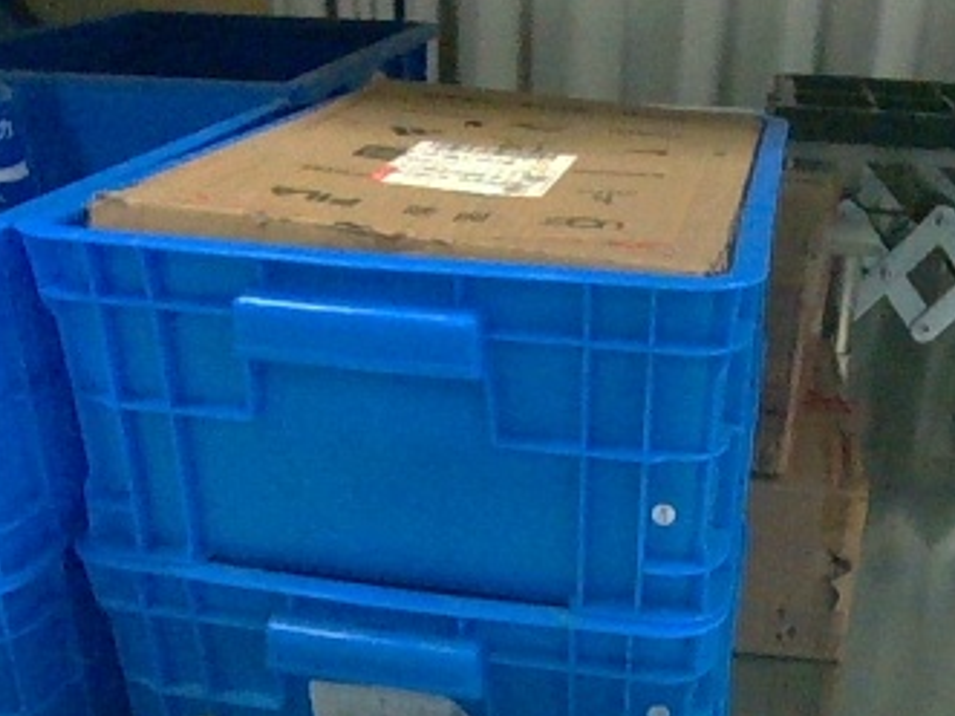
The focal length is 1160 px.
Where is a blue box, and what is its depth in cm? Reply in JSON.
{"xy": [376, 420], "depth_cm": 49.4}
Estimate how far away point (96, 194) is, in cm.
50.1
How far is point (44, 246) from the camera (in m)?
0.479
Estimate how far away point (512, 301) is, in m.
0.459
